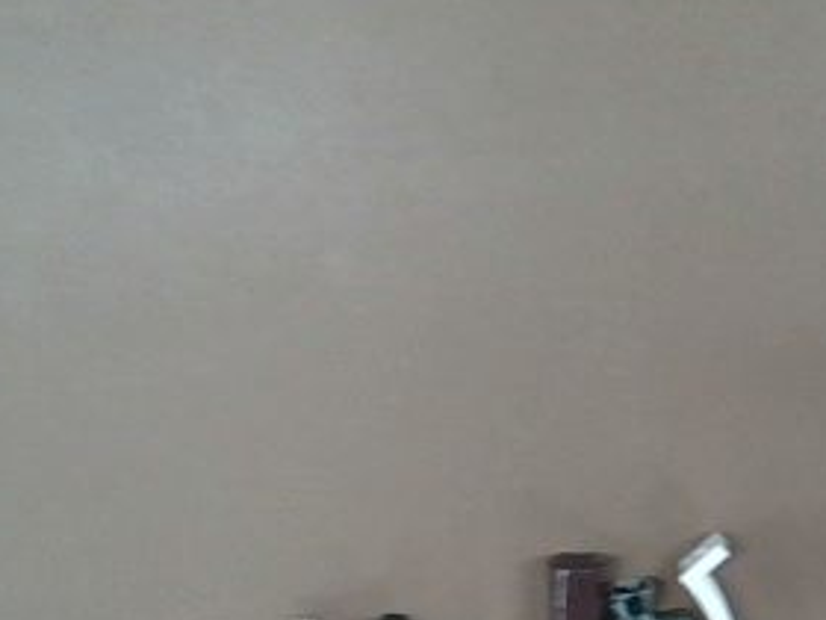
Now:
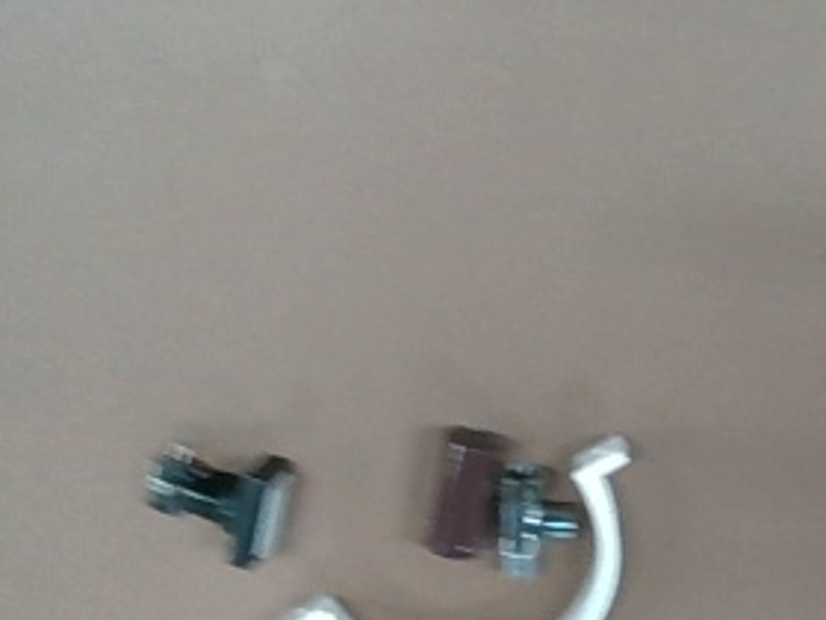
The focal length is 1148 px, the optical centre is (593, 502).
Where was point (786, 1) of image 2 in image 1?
[790, 90]
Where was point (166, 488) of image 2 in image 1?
out of view
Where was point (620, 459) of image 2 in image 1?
[721, 553]
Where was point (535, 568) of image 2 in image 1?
out of view
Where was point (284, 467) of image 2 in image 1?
out of view
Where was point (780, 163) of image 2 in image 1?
[818, 240]
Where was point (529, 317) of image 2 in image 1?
[608, 434]
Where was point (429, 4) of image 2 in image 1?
[461, 167]
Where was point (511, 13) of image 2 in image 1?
[537, 158]
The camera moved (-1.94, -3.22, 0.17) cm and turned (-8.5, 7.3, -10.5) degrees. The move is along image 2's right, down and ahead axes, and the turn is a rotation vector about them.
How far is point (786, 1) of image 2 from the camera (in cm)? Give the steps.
Match in image 1: (790, 90)
Lens distortion: small
Without the rotation = (790, 90) rotated by (8.5, -7.3, 10.5) degrees = (741, -71)
Disparity in y = -71 − 1 = -72 px
Pixels from centre = -71 − 502 = -573 px
Depth = (focal length × move down − pixels from centre × move ahead) / disparity = (1148 × (-3.22) − (-573) × 0.17) / (-72) = (-3696.56 − (-97.41)) / (-72) = -3599.15 / (-72) = 50.0 cm
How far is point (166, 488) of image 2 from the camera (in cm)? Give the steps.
Match in image 1: out of view, so can't triangulate
Estimated depth ≈ 55.5 cm
